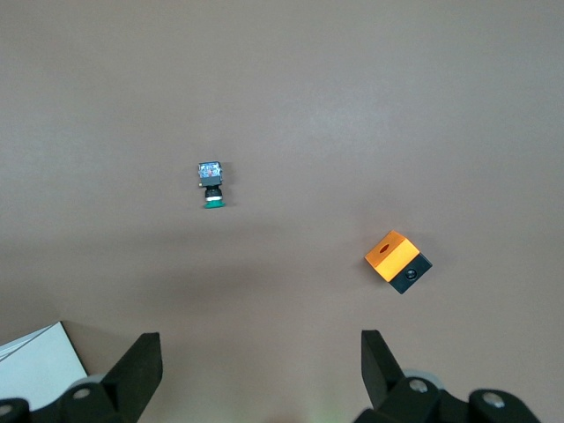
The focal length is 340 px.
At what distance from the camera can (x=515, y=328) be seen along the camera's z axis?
0.652 m

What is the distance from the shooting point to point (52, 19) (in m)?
0.576

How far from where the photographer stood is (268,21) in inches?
22.58

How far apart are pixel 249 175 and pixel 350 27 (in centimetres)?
30.5

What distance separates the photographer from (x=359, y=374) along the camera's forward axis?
67.0 cm

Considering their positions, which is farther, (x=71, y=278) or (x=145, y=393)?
(x=71, y=278)

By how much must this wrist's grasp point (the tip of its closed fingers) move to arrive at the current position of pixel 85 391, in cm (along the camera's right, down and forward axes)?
(-5.1, -0.4, -5.9)

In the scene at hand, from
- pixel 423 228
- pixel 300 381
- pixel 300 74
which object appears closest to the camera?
pixel 300 74

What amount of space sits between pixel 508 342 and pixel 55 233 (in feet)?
2.909

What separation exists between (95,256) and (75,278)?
2.45 inches

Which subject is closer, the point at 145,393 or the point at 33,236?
the point at 145,393

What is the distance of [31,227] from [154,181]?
0.251m

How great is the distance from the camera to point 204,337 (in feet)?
2.163

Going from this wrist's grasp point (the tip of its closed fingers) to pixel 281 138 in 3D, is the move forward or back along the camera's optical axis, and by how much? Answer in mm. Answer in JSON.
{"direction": "forward", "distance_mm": 439}

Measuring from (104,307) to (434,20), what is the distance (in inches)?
31.04

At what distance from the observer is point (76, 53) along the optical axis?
1.915 feet

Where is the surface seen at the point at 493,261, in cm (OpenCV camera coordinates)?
(39.1, 9.0, 63.2)

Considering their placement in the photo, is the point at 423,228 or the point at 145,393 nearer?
the point at 145,393

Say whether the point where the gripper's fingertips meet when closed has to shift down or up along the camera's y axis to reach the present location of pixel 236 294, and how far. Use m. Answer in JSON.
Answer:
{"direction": "down", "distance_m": 0.095}

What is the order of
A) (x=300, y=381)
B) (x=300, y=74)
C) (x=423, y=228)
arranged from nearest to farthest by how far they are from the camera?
1. (x=300, y=74)
2. (x=423, y=228)
3. (x=300, y=381)

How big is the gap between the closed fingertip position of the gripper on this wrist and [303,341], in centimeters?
53.3

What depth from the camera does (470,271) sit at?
63.6 cm

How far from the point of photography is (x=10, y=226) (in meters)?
0.627

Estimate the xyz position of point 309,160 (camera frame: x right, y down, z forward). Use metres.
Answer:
(0.046, -0.093, 0.608)

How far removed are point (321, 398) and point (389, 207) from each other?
0.404 meters

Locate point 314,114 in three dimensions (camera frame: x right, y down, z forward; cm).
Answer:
(5.3, -17.3, 59.6)

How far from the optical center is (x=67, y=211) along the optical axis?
62.4 cm
